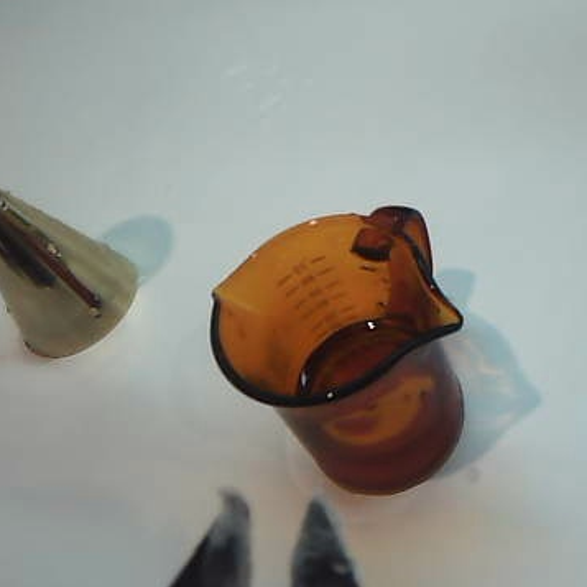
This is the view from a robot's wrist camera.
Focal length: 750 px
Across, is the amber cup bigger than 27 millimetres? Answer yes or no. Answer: yes
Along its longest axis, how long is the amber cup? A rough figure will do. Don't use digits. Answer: eighty millimetres
